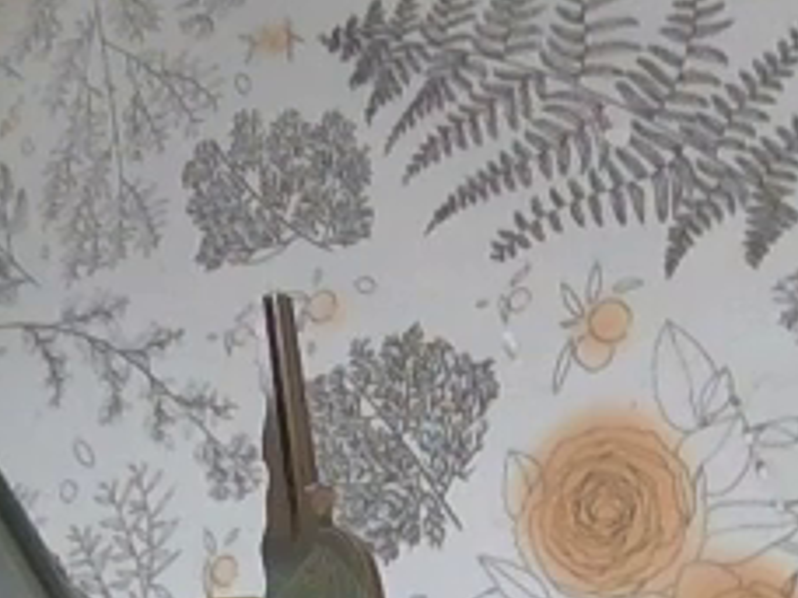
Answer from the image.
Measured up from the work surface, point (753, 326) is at 0.0 cm.
